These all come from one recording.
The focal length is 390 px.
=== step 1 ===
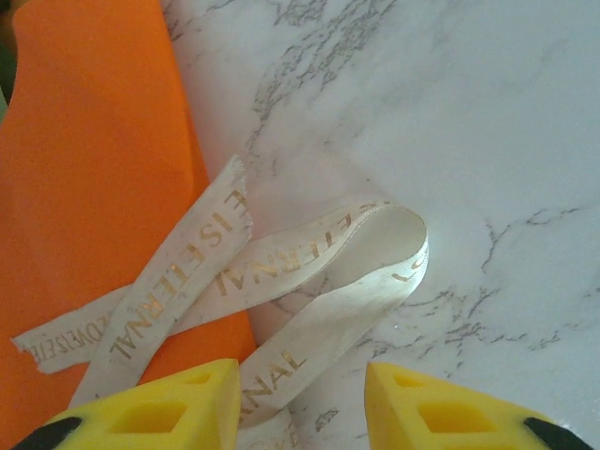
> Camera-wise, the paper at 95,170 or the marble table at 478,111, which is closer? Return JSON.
{"value": "marble table"}
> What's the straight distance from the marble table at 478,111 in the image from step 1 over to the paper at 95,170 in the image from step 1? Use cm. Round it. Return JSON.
{"value_cm": 15}
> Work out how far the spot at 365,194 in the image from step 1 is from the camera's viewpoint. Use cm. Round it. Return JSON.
{"value_cm": 15}
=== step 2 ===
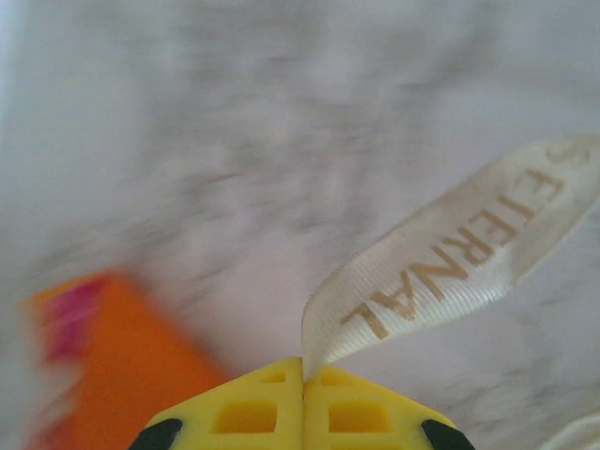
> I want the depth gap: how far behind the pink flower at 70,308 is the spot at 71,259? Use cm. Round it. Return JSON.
{"value_cm": 5}
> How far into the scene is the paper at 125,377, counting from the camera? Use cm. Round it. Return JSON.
{"value_cm": 22}
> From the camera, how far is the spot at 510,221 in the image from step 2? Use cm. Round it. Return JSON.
{"value_cm": 17}
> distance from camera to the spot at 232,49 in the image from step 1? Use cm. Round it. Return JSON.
{"value_cm": 17}
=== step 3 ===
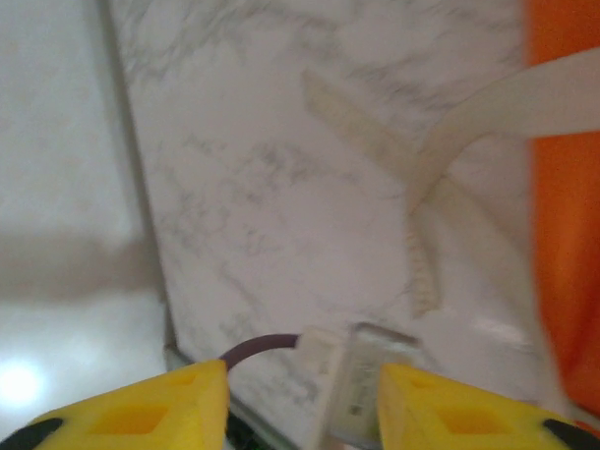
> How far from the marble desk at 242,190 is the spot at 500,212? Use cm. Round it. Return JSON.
{"value_cm": 26}
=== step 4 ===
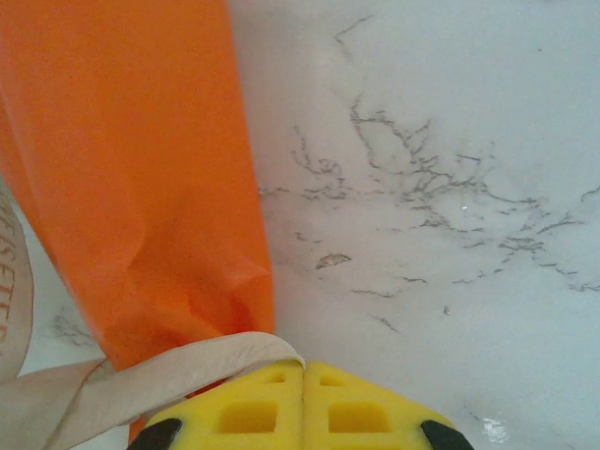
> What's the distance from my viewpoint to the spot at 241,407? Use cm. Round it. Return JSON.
{"value_cm": 7}
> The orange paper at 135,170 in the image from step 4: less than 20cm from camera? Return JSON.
{"value": true}
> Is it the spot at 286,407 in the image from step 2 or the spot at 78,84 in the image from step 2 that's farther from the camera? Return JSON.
{"value": "spot at 78,84 in the image from step 2"}
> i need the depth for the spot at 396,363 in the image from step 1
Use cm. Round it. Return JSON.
{"value_cm": 15}
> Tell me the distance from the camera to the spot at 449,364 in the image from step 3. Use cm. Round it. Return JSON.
{"value_cm": 29}
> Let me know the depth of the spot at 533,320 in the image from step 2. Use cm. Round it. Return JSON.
{"value_cm": 18}
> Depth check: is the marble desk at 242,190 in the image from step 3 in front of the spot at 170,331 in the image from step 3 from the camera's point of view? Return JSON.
{"value": true}
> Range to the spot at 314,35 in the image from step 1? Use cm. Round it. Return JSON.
{"value_cm": 15}
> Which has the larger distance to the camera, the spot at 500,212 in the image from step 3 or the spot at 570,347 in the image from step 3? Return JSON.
{"value": "spot at 500,212 in the image from step 3"}
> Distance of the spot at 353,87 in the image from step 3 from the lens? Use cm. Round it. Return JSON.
{"value_cm": 28}
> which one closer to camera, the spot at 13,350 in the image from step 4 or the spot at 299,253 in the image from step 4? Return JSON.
{"value": "spot at 13,350 in the image from step 4"}
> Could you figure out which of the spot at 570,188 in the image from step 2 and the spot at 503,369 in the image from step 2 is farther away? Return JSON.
{"value": "spot at 503,369 in the image from step 2"}
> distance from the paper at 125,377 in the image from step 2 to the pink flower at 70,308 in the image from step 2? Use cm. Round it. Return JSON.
{"value_cm": 6}
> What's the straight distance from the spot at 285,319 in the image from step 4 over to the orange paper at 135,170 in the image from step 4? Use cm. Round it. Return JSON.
{"value_cm": 9}
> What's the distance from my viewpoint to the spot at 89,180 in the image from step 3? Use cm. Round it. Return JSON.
{"value_cm": 61}
